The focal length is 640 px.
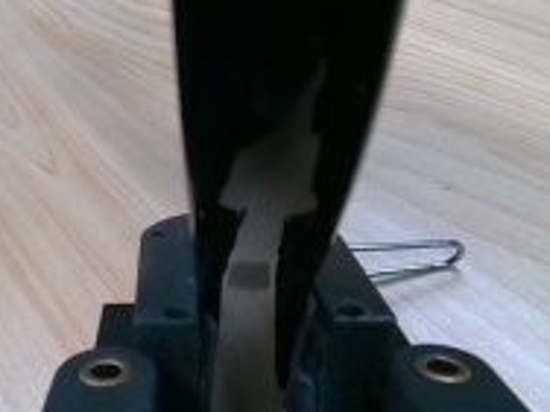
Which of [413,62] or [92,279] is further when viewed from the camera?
[413,62]

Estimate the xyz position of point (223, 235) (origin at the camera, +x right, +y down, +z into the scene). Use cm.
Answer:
(-0.6, 0.3, 6.7)

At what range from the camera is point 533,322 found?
8.35 inches

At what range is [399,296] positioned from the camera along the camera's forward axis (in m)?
0.223

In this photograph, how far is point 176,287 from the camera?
8.3 centimetres

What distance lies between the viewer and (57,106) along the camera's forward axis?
0.322 meters

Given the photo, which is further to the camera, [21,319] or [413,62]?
[413,62]

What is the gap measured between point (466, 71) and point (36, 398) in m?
0.226

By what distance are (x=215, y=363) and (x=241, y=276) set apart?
0.015 meters

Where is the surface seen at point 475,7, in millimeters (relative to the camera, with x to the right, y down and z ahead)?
(95, -96, 329)

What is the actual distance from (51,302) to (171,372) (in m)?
0.178

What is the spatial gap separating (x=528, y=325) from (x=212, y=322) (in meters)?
0.161

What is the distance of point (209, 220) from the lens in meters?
0.066

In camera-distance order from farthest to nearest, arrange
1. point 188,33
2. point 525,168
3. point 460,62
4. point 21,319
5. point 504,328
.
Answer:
point 460,62, point 525,168, point 21,319, point 504,328, point 188,33

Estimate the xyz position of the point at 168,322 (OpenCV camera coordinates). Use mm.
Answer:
(-13, 14, 75)

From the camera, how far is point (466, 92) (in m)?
0.289

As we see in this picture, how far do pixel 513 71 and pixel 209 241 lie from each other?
0.257 m

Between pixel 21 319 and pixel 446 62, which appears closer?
pixel 21 319

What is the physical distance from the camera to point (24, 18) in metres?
0.389

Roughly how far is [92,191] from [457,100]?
6.40 inches

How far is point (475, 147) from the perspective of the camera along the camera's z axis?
266 millimetres

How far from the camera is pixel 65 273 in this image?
246 mm

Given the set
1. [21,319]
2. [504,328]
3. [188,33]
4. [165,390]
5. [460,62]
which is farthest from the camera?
[460,62]
